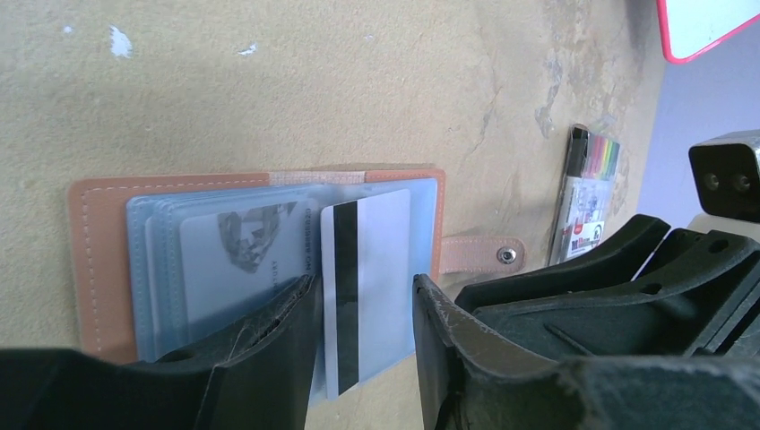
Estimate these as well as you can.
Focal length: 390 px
### how far the white credit card at pixel 365,224 from gripper fingers
Give it in centimetres.
2.8 cm.

